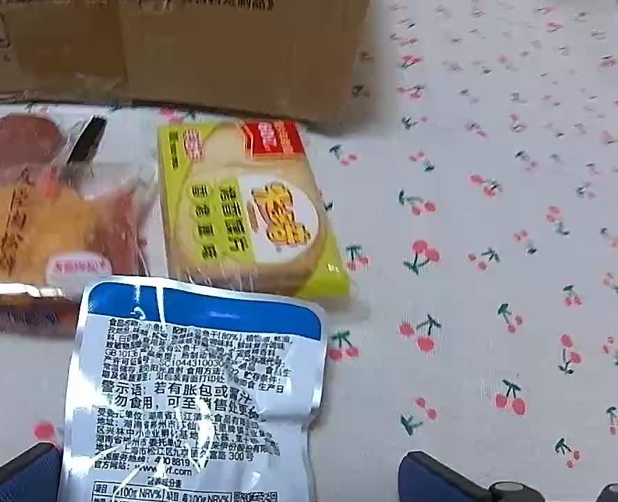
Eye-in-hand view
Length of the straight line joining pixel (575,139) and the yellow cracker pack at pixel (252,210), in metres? Just about 0.230 metres.
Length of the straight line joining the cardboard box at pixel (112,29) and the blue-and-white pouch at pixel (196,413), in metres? Just about 0.159 metres.
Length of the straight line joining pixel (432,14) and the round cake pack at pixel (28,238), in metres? Just about 0.324 metres.
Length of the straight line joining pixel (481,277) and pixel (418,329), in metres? Just about 0.042 metres.
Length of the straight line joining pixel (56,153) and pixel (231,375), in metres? Just about 0.130 metres.
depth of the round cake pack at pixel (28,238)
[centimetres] I'd estimate 15.4 centimetres.
